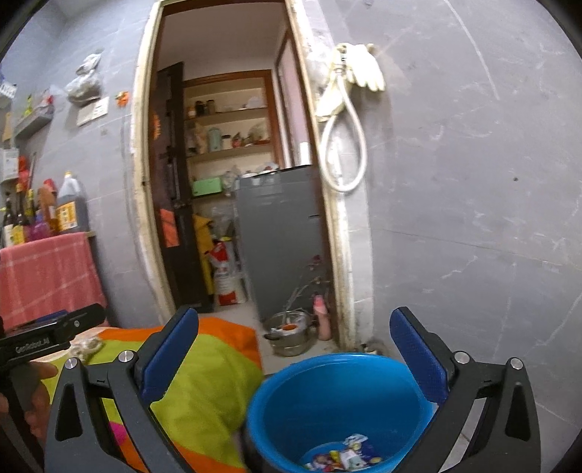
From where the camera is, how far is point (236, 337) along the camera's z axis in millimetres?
381

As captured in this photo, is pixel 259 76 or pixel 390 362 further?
pixel 259 76

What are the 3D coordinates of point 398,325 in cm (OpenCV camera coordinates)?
(5.2, 4.2, 9.5)

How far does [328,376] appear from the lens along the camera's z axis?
37.4cm

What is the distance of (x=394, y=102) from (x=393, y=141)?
124 mm

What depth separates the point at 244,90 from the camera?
195.5 cm

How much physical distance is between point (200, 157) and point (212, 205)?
19.18 inches

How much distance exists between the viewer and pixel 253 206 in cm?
114.7

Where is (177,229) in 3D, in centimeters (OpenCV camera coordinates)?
(-79.3, -5.5, 147.1)

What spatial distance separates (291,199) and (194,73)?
175.7cm

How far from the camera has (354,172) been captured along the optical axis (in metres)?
0.829

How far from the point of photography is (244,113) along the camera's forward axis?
6.313 feet

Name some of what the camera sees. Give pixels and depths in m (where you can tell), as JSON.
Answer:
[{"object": "crumpled wrapper", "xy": [86, 344]}, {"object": "metal pot", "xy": [289, 333], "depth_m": 0.972}, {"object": "blue bucket", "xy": [330, 399], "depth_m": 0.375}]

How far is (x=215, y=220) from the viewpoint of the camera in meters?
1.737

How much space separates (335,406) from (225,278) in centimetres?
140.5

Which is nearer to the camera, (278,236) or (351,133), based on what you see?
(351,133)

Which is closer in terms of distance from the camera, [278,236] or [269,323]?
[269,323]

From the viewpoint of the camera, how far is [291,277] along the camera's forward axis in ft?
4.005
